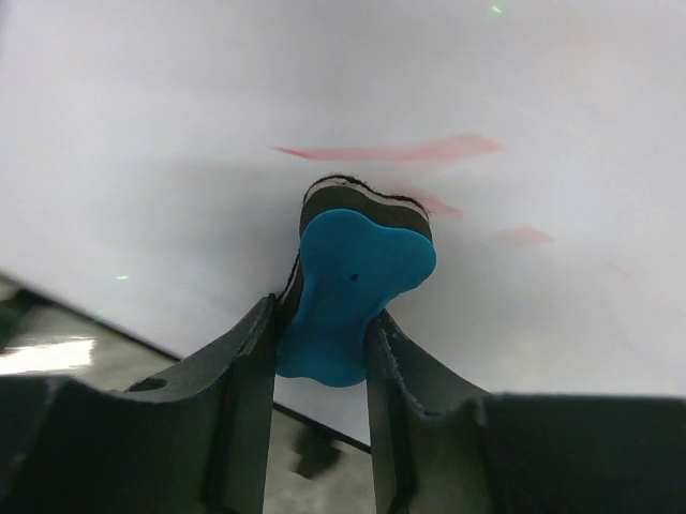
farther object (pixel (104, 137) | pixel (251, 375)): pixel (104, 137)
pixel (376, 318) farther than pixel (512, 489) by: 0.09 m
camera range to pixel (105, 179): 0.15 m
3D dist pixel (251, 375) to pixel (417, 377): 0.04 m
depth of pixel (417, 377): 0.08 m
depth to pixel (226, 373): 0.08 m
